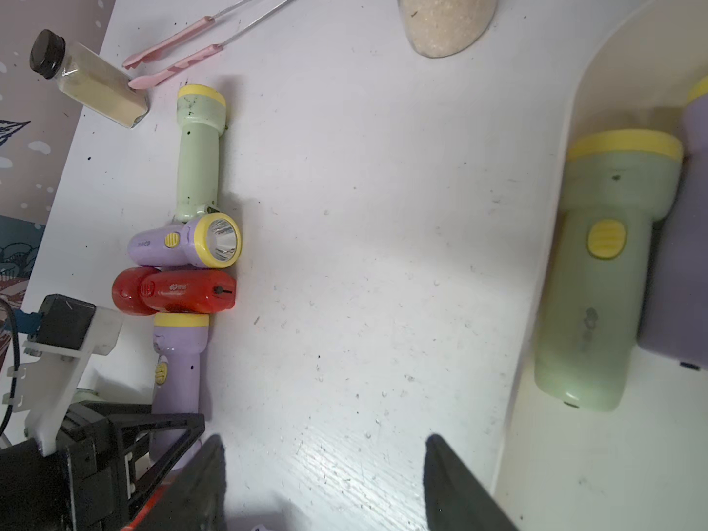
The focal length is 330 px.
To center the gripper's aim on the tray near 619,481, which vertical direction in the camera picture? -> Down.
How far must you still advance to be level with the tray near 619,481 in millimeters? No need to be exact. -> 41mm.
Left or right: where is the tray near 619,481 relative to the jaws? -> Right.
